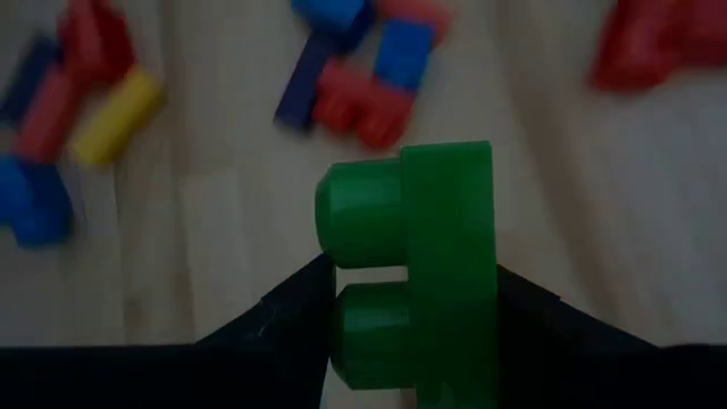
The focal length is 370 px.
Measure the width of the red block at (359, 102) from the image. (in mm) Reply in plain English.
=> To fit around the red block at (359, 102), the fingers should spread 35 millimeters.
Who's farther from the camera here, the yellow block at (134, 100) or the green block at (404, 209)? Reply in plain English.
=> Checking the yellow block at (134, 100) against the green block at (404, 209), the farther from the camera turns out to be the yellow block.
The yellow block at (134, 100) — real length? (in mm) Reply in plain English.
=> Along its longest axis, the yellow block at (134, 100) measures 79 millimeters.
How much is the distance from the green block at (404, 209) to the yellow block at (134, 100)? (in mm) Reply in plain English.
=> From the green block at (404, 209) to the yellow block at (134, 100) it is 269 millimeters.
